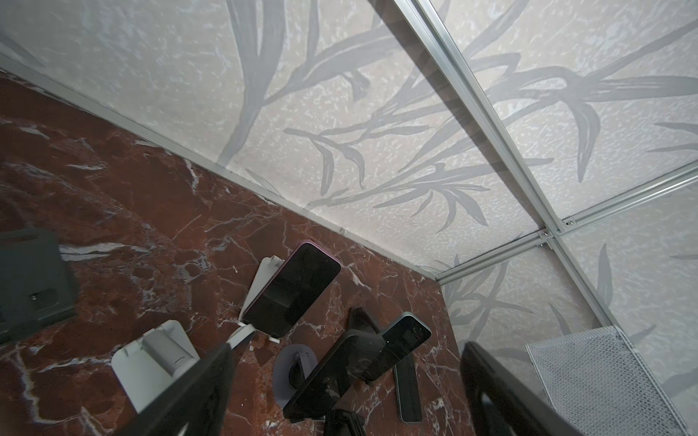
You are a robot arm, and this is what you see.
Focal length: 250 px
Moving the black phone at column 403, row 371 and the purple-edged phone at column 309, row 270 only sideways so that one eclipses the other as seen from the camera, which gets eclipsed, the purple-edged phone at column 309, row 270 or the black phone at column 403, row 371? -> the black phone
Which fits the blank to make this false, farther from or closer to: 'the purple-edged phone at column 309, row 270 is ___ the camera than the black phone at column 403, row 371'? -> farther from
